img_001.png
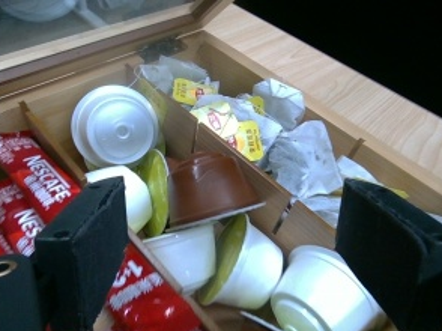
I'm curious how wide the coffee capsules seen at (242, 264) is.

Measured across, the coffee capsules seen at (242, 264) comes to 3.3 cm.

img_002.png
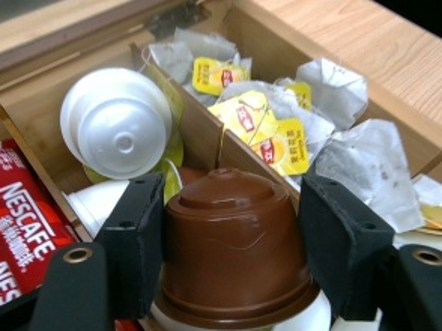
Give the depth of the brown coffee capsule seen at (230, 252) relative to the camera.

The camera sees the brown coffee capsule seen at (230, 252) at a depth of 7.5 cm.

